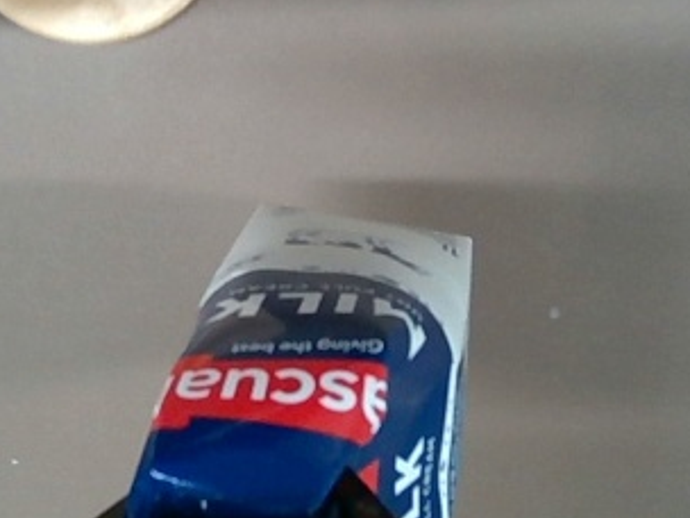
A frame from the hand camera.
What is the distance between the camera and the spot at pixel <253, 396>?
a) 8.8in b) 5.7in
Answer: b
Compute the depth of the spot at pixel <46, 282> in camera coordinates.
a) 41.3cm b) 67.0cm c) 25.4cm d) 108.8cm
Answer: a
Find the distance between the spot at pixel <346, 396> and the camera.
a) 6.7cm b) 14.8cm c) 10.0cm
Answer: b
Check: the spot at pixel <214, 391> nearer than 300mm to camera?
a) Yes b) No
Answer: a
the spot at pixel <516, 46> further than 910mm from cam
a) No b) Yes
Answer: a
